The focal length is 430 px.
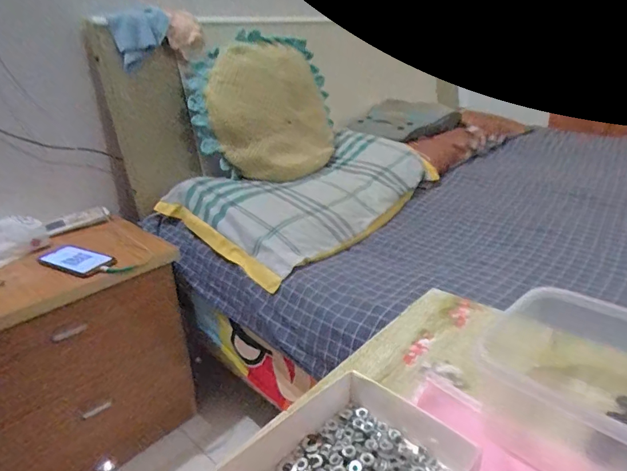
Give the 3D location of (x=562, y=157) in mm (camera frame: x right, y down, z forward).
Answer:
(836, -262, 1462)

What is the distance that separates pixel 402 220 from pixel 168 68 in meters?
0.87

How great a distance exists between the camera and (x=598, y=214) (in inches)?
43.06

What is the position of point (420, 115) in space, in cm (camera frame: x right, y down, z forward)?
(36.9, -41.4, 150.4)

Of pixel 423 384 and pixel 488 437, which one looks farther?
pixel 423 384

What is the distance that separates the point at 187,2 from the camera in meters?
1.78

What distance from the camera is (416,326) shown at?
0.55 m

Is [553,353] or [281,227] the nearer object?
[553,353]

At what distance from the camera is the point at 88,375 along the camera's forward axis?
80.0 centimetres

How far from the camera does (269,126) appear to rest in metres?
1.18

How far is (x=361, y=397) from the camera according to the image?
417 mm

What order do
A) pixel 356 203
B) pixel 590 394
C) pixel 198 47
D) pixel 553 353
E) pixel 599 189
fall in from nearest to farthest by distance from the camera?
pixel 590 394 < pixel 553 353 < pixel 356 203 < pixel 599 189 < pixel 198 47

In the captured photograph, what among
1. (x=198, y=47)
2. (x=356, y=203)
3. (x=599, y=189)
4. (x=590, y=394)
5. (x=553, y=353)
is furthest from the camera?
(x=198, y=47)

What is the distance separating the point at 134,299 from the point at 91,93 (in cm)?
114.1

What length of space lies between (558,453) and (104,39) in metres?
1.63

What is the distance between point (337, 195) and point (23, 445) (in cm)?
80.6

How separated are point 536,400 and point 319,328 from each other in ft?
1.24

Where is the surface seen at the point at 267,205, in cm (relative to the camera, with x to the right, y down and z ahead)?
(-10.3, -6.6, 96.9)

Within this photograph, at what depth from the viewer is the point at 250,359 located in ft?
2.75

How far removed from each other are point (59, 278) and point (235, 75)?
2.469 ft

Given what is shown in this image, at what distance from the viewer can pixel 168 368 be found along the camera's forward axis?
2.918ft

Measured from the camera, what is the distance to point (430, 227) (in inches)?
41.89

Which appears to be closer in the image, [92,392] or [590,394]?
[590,394]
